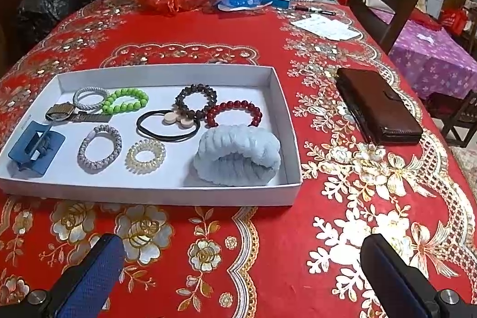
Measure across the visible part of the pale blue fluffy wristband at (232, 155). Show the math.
Physical size ≈ 7.6 cm
Endpoints: (195, 155), (279, 155)
Size in the image = 279 − 195 = 84 px
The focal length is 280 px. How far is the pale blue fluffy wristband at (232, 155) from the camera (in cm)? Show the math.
Distance = focal length × physical size ÷ size in the image = 280 × 7.6 ÷ 84 = 25.3 cm
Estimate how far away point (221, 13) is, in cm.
63.2
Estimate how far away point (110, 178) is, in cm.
27.2
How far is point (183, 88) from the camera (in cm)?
38.8
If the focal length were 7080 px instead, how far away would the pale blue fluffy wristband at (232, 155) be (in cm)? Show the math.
Distance = focal length × physical size ÷ size in the image = 7080 × 7.6 ÷ 84 = 640.6 cm
